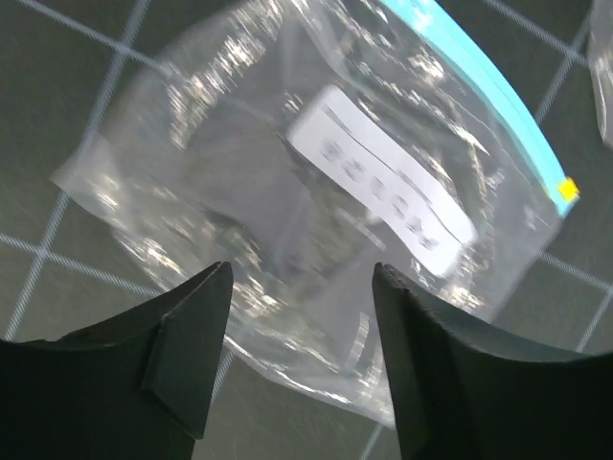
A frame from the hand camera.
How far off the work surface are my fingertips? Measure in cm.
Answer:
5.6
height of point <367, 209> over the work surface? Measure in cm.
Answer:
0.0
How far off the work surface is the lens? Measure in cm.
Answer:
19.9
